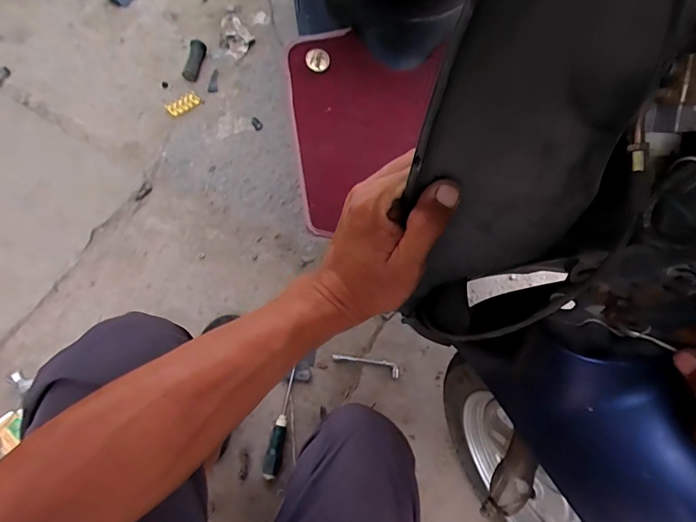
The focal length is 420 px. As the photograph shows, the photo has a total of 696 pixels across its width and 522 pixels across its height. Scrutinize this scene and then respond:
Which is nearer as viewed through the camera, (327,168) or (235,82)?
(327,168)

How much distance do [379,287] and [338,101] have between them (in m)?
0.523

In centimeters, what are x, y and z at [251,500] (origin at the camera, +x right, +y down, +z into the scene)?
(-17.1, 42.5, 73.8)

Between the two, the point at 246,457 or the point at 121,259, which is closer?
the point at 246,457

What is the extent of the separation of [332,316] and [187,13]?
1.258 meters

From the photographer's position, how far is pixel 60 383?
30.9 centimetres

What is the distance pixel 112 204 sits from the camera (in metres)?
0.989

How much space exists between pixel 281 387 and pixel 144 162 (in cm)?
64.7

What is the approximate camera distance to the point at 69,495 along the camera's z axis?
0.784 feet

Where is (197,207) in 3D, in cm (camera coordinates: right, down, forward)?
(-35.5, -12.7, 98.1)

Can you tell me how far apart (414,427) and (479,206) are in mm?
632

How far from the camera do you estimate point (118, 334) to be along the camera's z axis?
34.6cm

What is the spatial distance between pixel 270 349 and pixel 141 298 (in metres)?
0.735

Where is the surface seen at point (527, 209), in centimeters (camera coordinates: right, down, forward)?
(11.5, -3.3, 26.6)

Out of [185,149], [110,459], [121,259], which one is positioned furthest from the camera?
[185,149]

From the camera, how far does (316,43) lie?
70.9cm

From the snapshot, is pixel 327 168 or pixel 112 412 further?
pixel 327 168

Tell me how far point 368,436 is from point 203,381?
362 mm

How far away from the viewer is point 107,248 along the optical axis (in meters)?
0.915

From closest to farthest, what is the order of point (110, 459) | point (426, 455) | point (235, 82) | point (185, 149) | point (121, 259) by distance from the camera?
point (110, 459) < point (426, 455) < point (121, 259) < point (185, 149) < point (235, 82)

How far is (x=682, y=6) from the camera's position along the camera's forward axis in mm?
167

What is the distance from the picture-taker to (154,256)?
941mm

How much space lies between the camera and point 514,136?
0.733ft
